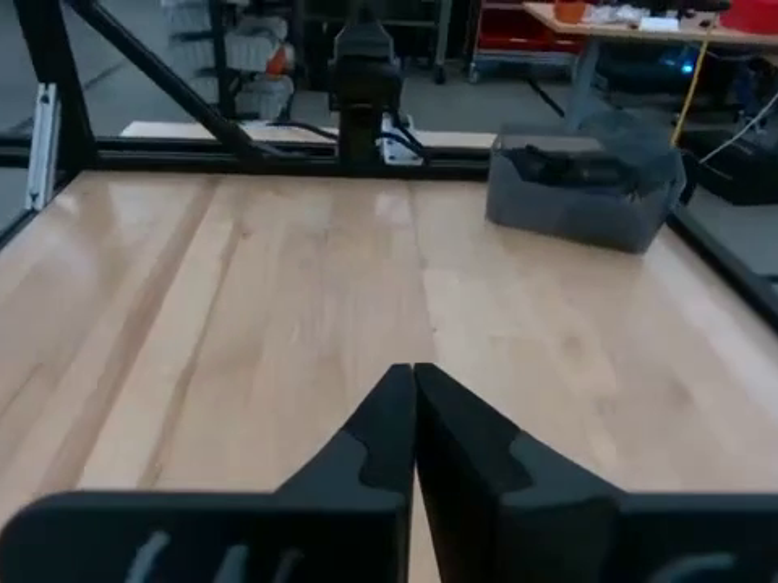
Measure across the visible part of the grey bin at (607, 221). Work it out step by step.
Actual span ≈ 17.9 cm
Edges: (492, 155), (678, 192)
Span in pixels = √((678 − 492)² + (192 − 155)²) = 190 px
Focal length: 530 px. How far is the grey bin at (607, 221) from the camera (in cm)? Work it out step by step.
Distance from the camera = focal length × actual span ÷ span in pixels = 530 × 17.9 ÷ 190 = 49.9 cm
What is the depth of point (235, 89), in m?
2.591
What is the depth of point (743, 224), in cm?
241.6
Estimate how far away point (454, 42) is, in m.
3.888
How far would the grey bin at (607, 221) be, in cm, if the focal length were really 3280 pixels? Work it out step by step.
Distance from the camera = focal length × actual span ÷ span in pixels = 3280 × 17.9 ÷ 190 = 309.0 cm
